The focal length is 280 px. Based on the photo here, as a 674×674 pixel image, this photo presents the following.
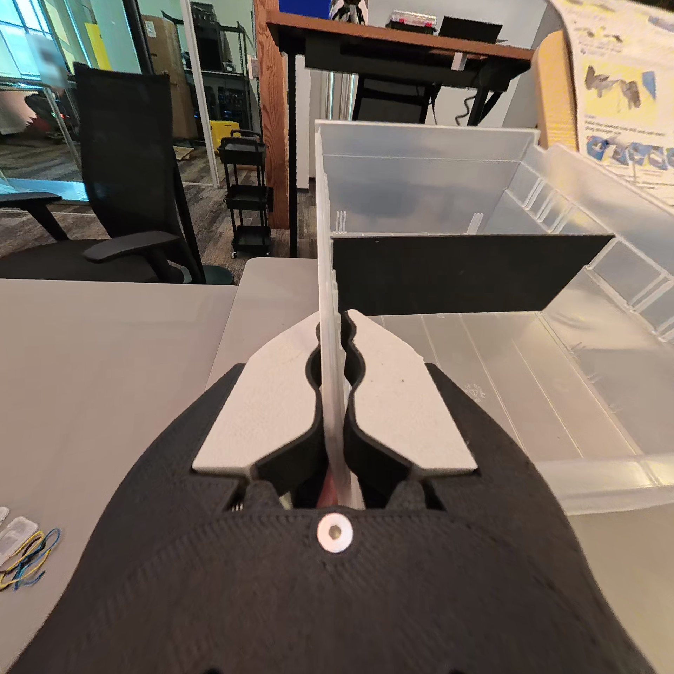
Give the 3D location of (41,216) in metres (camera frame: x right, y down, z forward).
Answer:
(-1.075, -0.437, 1.028)

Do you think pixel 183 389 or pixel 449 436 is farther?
pixel 183 389

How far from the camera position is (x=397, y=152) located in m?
0.268

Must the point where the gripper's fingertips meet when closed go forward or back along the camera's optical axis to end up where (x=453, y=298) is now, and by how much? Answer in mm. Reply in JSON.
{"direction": "forward", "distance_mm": 90}

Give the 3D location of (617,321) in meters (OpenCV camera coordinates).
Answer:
(0.188, -0.010, 0.189)

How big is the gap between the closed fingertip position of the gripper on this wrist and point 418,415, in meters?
0.077

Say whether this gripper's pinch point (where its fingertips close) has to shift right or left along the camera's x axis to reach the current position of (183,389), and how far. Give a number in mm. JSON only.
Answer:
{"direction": "left", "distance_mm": 193}

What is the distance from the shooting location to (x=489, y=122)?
152.29 inches

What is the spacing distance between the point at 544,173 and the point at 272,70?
2444mm

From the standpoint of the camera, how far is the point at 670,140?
1.106 ft

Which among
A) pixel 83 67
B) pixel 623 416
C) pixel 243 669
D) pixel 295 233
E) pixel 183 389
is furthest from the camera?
pixel 295 233

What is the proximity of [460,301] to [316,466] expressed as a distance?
203 mm

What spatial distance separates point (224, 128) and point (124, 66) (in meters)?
1.415

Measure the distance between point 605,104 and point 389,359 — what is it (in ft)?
1.497

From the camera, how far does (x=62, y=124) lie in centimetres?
224.3

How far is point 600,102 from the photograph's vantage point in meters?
0.321

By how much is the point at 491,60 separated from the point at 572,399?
168.8 centimetres

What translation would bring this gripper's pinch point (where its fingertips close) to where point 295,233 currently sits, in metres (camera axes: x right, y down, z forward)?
(-0.279, -0.678, 1.736)

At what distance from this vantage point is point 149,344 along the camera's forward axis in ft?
1.342

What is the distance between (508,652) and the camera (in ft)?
0.123

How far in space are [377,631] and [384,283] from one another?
194 mm

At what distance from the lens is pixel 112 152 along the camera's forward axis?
95.1 centimetres

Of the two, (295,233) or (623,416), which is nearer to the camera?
(623,416)

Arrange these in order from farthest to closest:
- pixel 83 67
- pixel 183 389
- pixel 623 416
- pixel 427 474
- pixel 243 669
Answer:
pixel 83 67, pixel 183 389, pixel 623 416, pixel 427 474, pixel 243 669

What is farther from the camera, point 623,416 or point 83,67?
point 83,67

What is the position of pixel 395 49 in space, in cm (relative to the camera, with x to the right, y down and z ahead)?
(24.5, -119.7, 117.6)

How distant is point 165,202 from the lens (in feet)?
2.990
